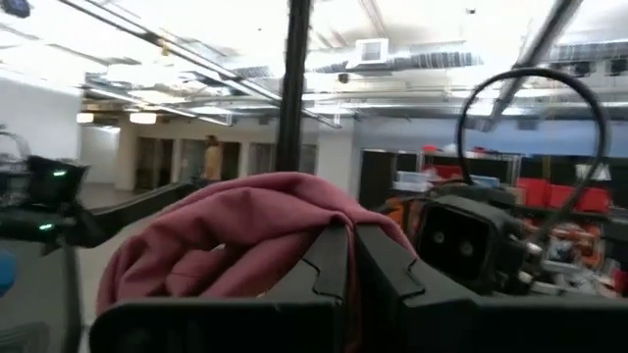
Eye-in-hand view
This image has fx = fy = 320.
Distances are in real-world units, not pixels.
The point at (278, 162) lies at a distance from the point at (409, 159) of about 4.24 m.
Measured point to point, the point at (502, 43) and the point at (377, 158) are 2.15 m apart.
A string stretched from the point at (255, 67) to the point at (66, 302) would measure 3.73 m.
Along the camera's viewing axis, the point at (66, 302) is 1.12 m out.
The z-distance from the camera to the point at (228, 288) is 0.10 m.
